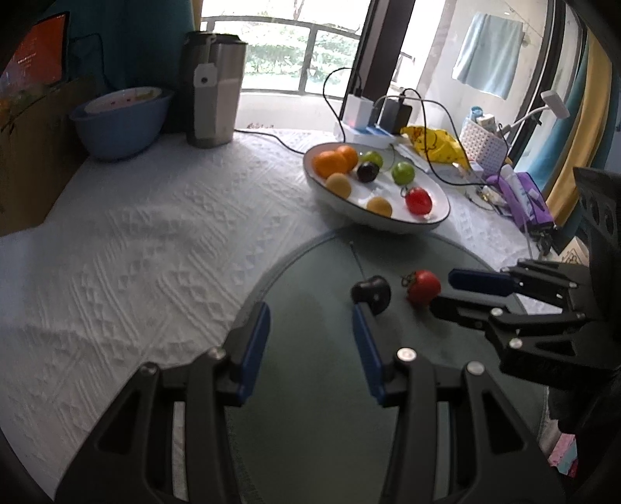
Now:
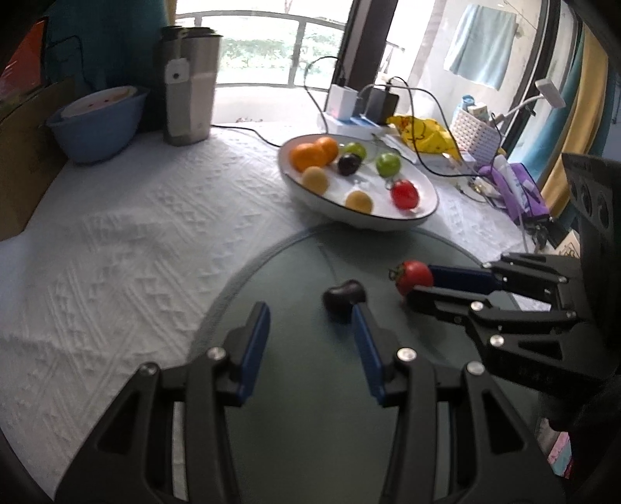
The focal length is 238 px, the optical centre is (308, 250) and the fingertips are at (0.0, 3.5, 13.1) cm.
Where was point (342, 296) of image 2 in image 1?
[370, 290]
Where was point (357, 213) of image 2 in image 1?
[379, 216]
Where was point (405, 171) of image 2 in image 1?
[419, 179]
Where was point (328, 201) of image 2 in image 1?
[353, 205]
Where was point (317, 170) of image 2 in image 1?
[340, 176]
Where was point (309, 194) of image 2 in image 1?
[335, 197]
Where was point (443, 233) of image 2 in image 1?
[454, 238]
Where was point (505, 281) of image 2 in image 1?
[521, 285]
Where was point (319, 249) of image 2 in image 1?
[350, 246]
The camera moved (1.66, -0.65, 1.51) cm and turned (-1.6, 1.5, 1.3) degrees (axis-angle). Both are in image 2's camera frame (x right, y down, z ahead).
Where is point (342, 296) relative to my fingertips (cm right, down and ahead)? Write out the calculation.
Match in image 1: (370, 290)
Lens distortion: small
Corrected for the turn = (370, 290) rotated by (1.6, -1.5, -1.3) degrees = (364, 282)
Parallax in x = 364 - 342 = 22 px
Pixels from centre = 364 - 308 = 56 px
Depth = (focal length × move right - pixels from centre × move ahead) / parallax = (238 × 1.66 - 56 × 1.51) / 22 = (395.08 - 84.56) / 22 = 310.52 / 22 = 14.1 cm
Right of the camera = (x - centre x) × depth / focal length = (342 - 308) × 14.1 / 238 = 2.0 cm
Down from the camera = (y - centre y) × depth / focal length = (296 - 250) × 14.1 / 238 = 2.7 cm
Offset = (right, down, depth) - fingertips = (2.0, 2.7, 14.1) - (0.0, 3.5, 13.1) = (2.0, -0.8, 1.0) cm
Between the fingers? maybe
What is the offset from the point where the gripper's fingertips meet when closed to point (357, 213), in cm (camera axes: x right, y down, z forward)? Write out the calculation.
Match in image 1: (379, 216)
Lens distortion: too large to triangulate
Estimated depth ≈ 17.5 cm
Right of the camera = (x - centre x) × depth / focal length = (357 - 308) × 17.5 / 238 = 3.6 cm
Down from the camera = (y - centre y) × depth / focal length = (213 - 250) × 17.5 / 238 = -2.7 cm
Offset = (right, down, depth) - fingertips = (3.6, -2.7, 17.5) - (0.0, 3.5, 13.1) = (3.6, -6.2, 4.4) cm
Between the fingers? no
